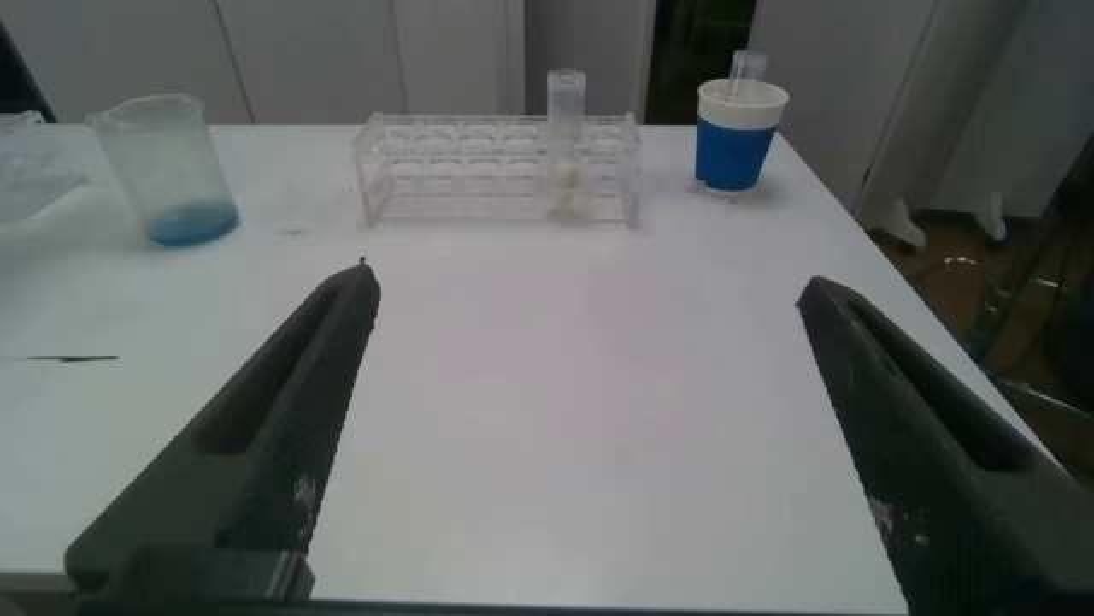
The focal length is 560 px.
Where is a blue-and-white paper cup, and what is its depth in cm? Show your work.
Pixel: (739, 118)
Edge pixels: (738, 190), (744, 82)
Span in the image = √((744 - 738)² + (190 - 82)²) = 108 px
Actual span ≈ 9.5 cm
Distance = focal length × actual span / span in the image = 560 × 9.5 / 108 = 49.3 cm
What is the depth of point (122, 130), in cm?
40.4
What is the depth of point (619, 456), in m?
0.297
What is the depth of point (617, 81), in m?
1.191
